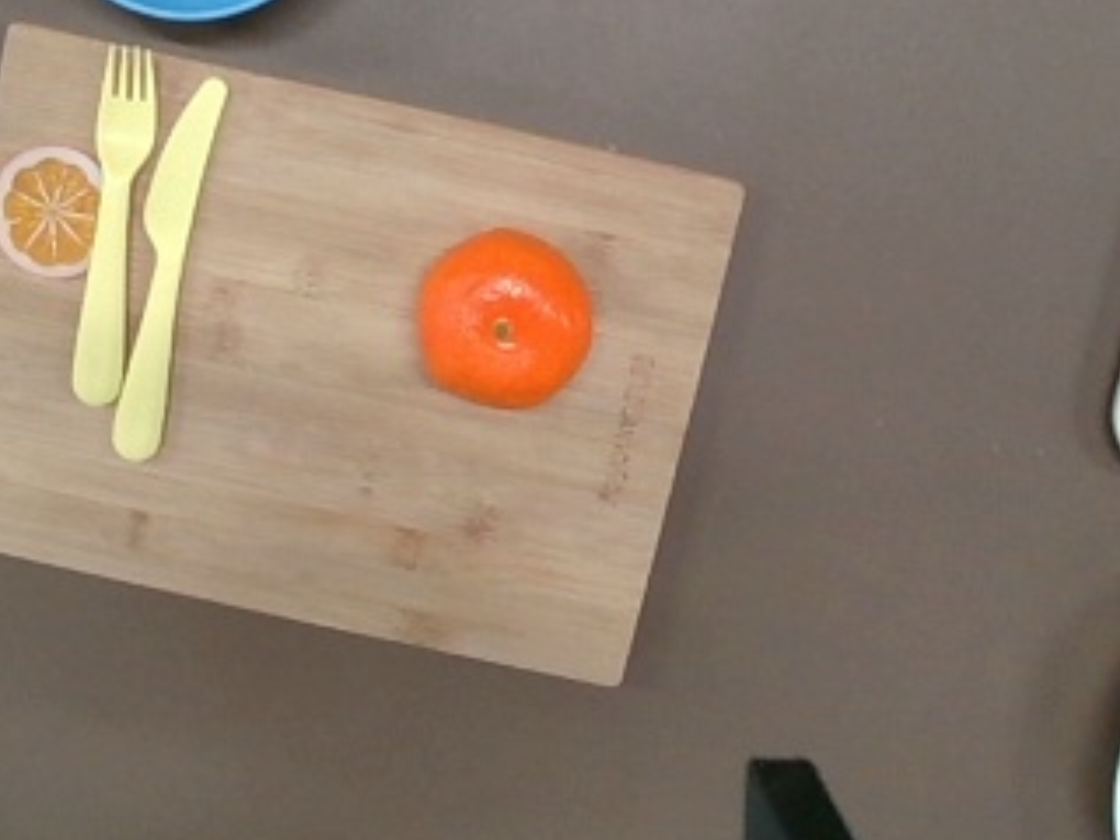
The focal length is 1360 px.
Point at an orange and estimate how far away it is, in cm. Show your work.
Pixel: (505, 306)
Opposite edges: (504, 229), (504, 407)
Apparent span = 407 - 229 = 178 px
True span ≈ 7.3 cm
Depth = focal length × true span / apparent span = 1360 × 7.3 / 178 = 55.8 cm
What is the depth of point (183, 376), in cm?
60.6
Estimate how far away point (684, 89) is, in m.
0.599
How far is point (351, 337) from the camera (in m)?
0.603
